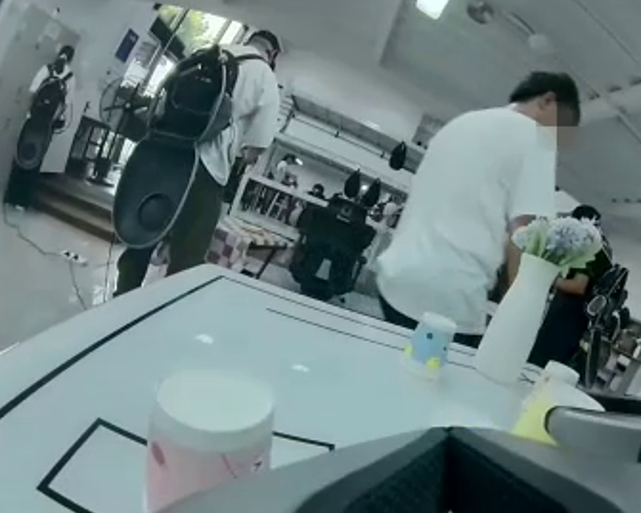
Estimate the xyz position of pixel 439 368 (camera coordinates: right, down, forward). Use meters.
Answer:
(0.160, 0.162, 0.369)

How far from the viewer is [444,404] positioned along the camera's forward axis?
305 millimetres

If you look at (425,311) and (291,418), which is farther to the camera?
(425,311)

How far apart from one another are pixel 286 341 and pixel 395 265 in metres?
0.47

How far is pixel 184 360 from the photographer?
0.917ft

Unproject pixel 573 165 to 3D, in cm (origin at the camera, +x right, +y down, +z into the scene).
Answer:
(324.5, -138.8, 283.5)

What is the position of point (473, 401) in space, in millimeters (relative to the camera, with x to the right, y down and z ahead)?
(195, 201, 324)

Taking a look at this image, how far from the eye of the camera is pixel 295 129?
751.7 centimetres

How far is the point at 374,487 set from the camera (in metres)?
0.07

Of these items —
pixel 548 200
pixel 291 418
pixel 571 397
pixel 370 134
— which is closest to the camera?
pixel 571 397

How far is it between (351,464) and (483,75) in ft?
11.38

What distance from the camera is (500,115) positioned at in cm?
66.7

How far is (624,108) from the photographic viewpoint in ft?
4.38

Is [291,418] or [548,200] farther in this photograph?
[548,200]

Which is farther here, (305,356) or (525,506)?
(305,356)

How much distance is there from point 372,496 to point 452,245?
686 mm

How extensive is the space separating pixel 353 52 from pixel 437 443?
3902mm

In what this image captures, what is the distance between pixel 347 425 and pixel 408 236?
0.62 metres

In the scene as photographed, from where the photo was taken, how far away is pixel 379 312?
2929mm

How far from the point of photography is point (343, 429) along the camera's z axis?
23.5 cm

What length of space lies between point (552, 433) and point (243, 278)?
53.9 centimetres

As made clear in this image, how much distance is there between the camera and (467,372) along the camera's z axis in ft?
1.39

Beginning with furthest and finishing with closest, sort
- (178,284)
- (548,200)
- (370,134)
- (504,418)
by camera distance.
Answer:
(370,134) → (548,200) → (178,284) → (504,418)
